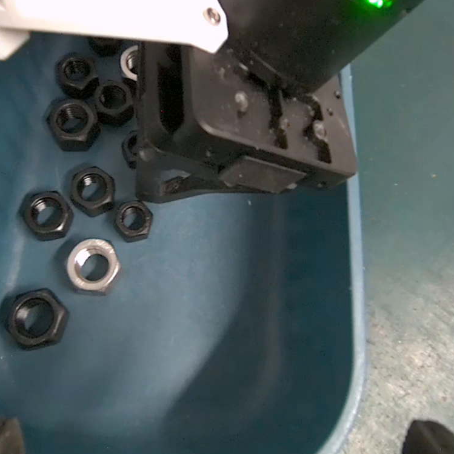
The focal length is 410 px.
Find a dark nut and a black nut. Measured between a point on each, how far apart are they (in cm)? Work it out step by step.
Dark nut: pixel (47, 213), depth ≈ 20.6 cm
Black nut: pixel (92, 185), depth ≈ 21.3 cm
Gap across the image ≈ 2.5 cm
Depth gap = 21.3 − 20.6 = 0.7 cm
Total distance = √(gap across the image² + depth gap²) = √(2.5² + 0.7²) = 2.6 cm
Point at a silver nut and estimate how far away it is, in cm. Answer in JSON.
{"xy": [88, 248], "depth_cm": 19.7}
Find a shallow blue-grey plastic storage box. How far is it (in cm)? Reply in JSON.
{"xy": [189, 402], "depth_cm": 18.9}
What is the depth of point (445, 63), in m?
0.283
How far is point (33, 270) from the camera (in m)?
0.199
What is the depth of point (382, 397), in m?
0.207
